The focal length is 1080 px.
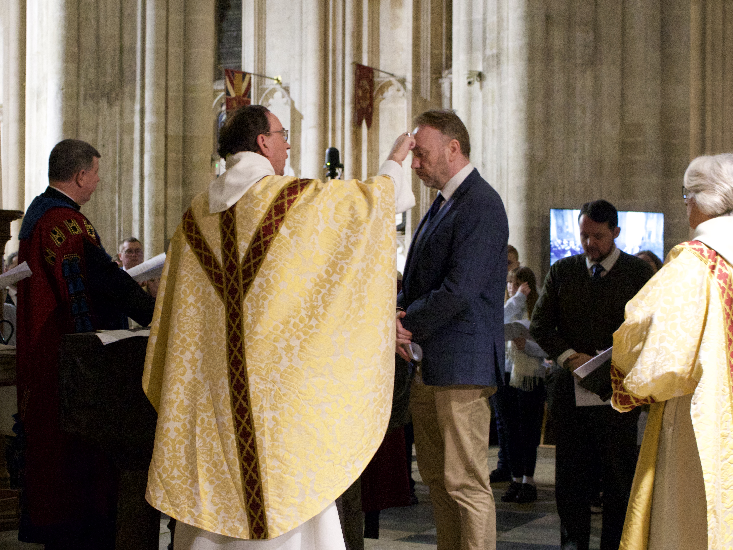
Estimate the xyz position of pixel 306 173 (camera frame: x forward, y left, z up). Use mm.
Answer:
(19064, 1065, 1784)

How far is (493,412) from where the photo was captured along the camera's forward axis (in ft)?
26.9

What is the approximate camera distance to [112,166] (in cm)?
1084

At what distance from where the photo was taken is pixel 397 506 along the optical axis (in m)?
4.64

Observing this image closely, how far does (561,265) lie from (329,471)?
81.6 inches

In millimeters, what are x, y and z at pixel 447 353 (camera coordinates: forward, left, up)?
(3662, -273, -266)

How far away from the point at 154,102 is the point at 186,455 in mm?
8175

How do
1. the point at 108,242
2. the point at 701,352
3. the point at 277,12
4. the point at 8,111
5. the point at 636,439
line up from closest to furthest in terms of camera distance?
the point at 701,352 < the point at 636,439 < the point at 108,242 < the point at 8,111 < the point at 277,12

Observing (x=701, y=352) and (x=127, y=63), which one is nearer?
(x=701, y=352)

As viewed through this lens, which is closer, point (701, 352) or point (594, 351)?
point (701, 352)

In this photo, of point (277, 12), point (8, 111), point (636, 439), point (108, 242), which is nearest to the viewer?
point (636, 439)

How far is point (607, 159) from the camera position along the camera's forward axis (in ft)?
36.7

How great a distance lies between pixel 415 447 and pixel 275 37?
1742 cm

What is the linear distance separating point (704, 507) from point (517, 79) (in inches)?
322

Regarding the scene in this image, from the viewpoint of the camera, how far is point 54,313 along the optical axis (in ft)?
14.6

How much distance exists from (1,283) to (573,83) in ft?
26.5

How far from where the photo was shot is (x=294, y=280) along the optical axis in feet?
11.2

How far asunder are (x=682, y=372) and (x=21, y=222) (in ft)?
34.4

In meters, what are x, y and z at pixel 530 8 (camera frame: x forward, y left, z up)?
(10.71, -1.60, 2.61)

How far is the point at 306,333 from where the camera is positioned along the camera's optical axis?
3.40 metres

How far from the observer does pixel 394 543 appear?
17.3ft

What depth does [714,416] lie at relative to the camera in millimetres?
3025
